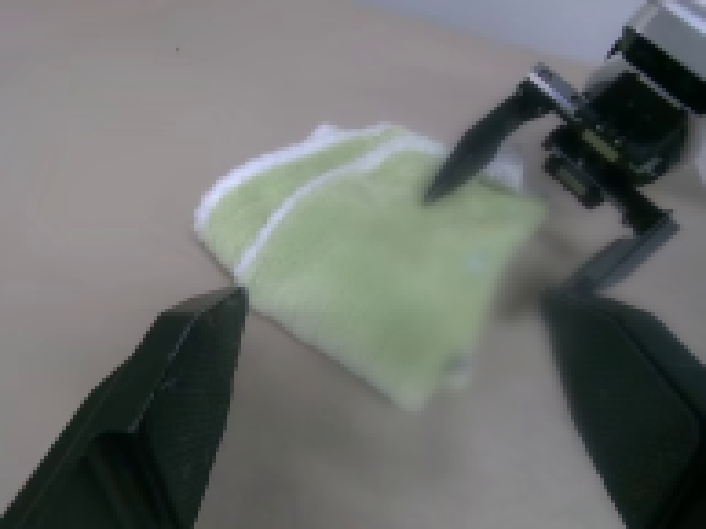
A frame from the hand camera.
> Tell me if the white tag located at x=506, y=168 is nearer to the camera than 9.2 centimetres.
No.
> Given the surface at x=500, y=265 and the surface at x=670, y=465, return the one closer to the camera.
The surface at x=670, y=465.
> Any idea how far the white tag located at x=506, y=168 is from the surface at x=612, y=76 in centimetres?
6.1 centimetres.
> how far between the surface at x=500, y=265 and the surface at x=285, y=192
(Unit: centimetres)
10.3 centimetres.
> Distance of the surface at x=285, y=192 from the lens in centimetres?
20.4 centimetres.
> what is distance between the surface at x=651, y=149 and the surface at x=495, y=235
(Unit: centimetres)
6.8 centimetres.
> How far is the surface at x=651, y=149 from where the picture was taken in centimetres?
16.7 centimetres.
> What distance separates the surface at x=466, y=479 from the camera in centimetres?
14.7 centimetres.
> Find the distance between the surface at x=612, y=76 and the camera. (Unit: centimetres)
18.5 centimetres.
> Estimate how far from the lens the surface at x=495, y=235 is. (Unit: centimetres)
20.1 centimetres.
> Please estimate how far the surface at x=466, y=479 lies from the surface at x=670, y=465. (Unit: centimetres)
9.7 centimetres.
